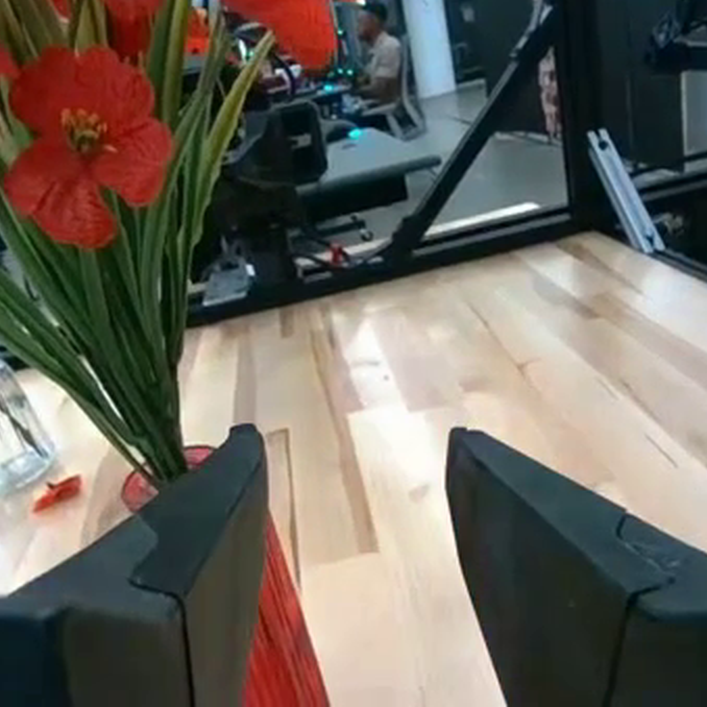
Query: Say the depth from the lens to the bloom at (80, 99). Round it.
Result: 13 cm
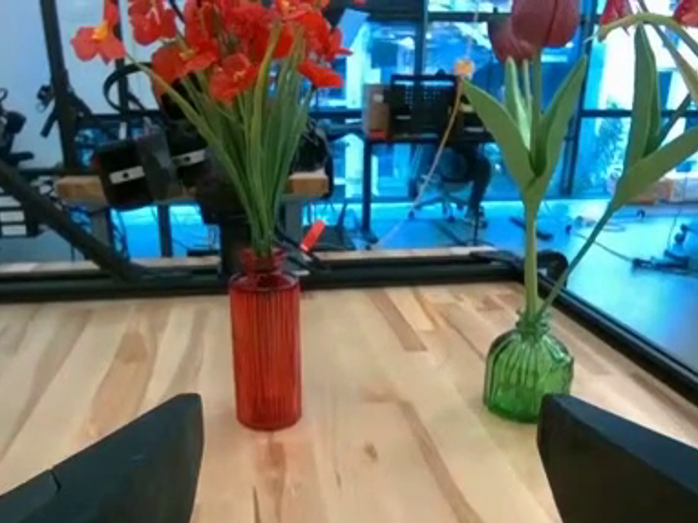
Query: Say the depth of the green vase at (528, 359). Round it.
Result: 44 cm
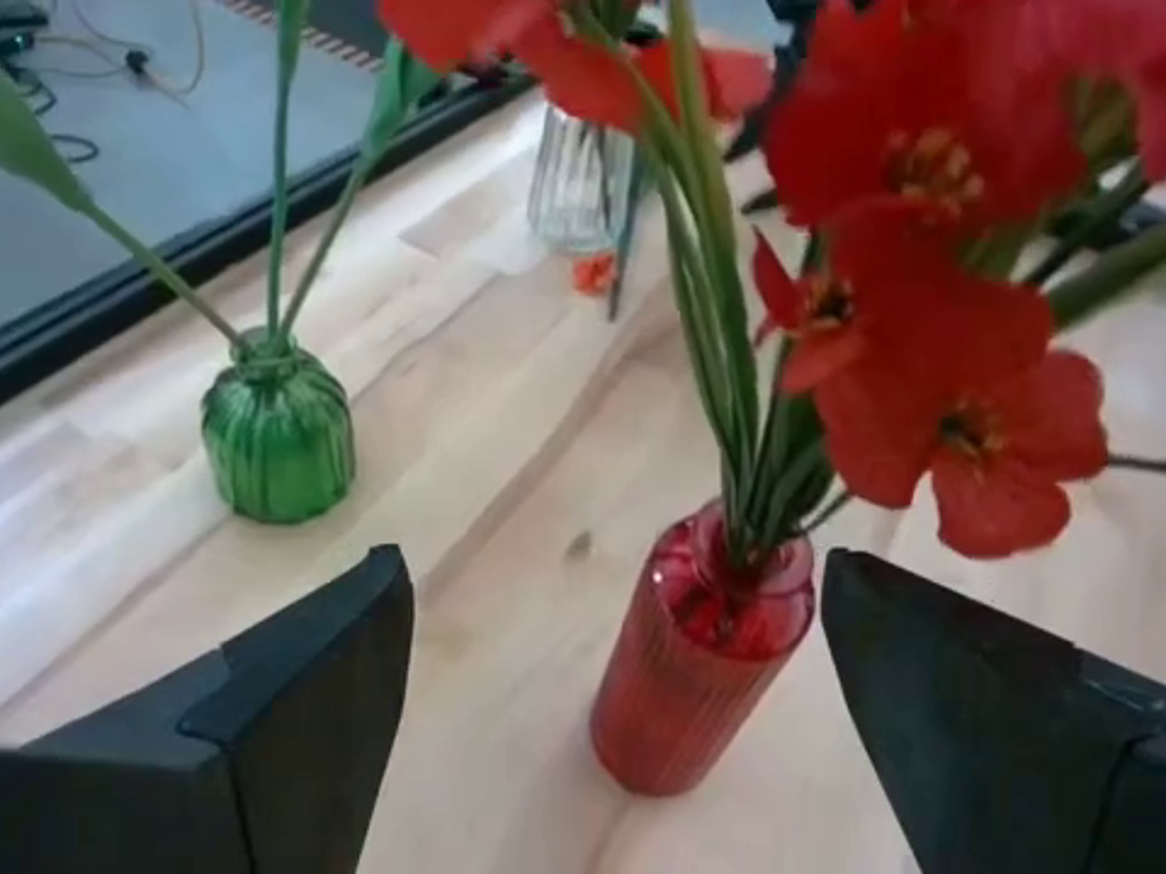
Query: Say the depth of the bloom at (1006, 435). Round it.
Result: 10 cm
